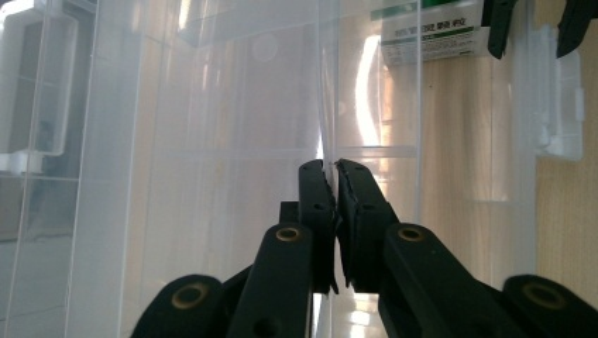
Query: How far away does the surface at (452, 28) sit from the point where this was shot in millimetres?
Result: 215 millimetres
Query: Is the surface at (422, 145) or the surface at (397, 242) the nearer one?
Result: The surface at (397, 242)
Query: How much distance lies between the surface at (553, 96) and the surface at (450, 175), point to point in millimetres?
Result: 110 millimetres
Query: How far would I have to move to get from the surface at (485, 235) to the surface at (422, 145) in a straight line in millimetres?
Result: 87 millimetres
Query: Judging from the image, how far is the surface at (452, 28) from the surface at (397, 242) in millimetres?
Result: 204 millimetres
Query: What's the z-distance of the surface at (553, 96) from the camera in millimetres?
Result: 153 millimetres
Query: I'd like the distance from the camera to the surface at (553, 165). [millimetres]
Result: 224 millimetres
